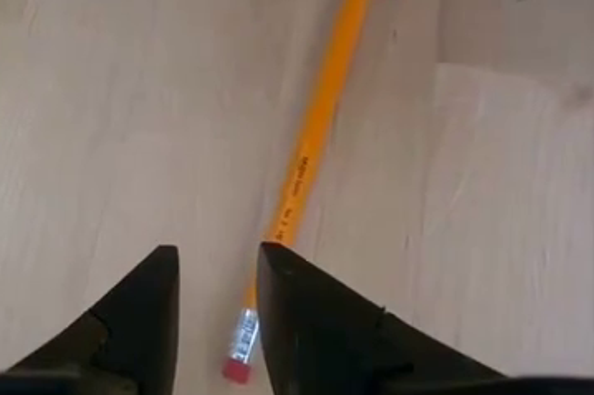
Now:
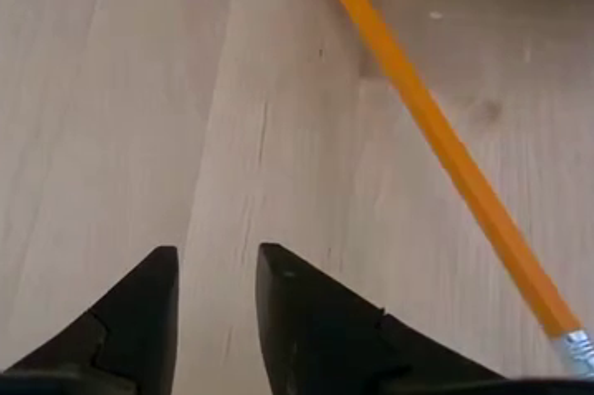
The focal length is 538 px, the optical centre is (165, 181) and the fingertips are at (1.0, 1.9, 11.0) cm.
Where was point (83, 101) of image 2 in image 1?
[150, 91]
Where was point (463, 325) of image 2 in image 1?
[553, 326]
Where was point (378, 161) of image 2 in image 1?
[457, 150]
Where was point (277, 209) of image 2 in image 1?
[350, 203]
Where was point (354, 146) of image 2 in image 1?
[431, 133]
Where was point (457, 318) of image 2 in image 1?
[545, 318]
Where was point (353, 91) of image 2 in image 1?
[429, 75]
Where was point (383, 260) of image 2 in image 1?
[463, 260]
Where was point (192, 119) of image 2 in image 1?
[262, 109]
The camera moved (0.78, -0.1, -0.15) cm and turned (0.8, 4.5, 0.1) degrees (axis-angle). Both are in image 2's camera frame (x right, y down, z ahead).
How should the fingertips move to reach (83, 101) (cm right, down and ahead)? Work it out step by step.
Same point in image 1: (150, 91)
Lens distortion: small
Corrected for the turn = (150, 91) rotated by (-0.8, -4.5, -0.1) degrees = (107, 98)
Shift in x = 107 − 83 = 24 px
Pixels from centre = 107 − 165 = -58 px
Depth = (focal length × move right − pixels from centre × move ahead) / shift = (538 × 0.78 − (-58) × (-0.15)) / 24 = (419.64 − 8.7) / 24 = 410.94 / 24 = 17.1 cm
Right of the camera = (x − centre x) × depth / focal length = (83 − 165) × 17.1 / 538 = -2.6 cm
Down from the camera = (y − centre y) × depth / focal length = (101 − 181) × 17.1 / 538 = -2.5 cm
Offset = (right, down, depth) − fingertips = (-2.6, -2.5, 17.1) − (1.0, 1.9, 11.0) = (-3.6, -4.4, 6.1) cm
Would closing now pinch that exact spot? no
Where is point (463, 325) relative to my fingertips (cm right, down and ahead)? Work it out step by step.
Same point in image 1: (553, 326)
Lens distortion: small
Corrected for the turn = (553, 326) rotated by (-0.8, -4.5, -0.1) degrees = (494, 326)
Shift in x = 494 − 463 = 31 px
Pixels from centre = 494 − 165 = 329 px
Depth = (focal length × move right − pixels from centre × move ahead) / shift = (538 × 0.78 − 329 × (-0.15)) / 31 = (419.64 − (-49.35)) / 31 = 468.99 / 31 = 15.1 cm
Right of the camera = (x − centre x) × depth / focal length = (463 − 165) × 15.1 / 538 = 8.4 cm
Down from the camera = (y − centre y) × depth / focal length = (325 − 181) × 15.1 / 538 = 4.0 cm
Offset = (right, down, depth) − fingertips = (8.4, 4.0, 15.1) − (1.0, 1.9, 11.0) = (7.4, 2.1, 4.1) cm
Would closing now pinch that exact spot? no
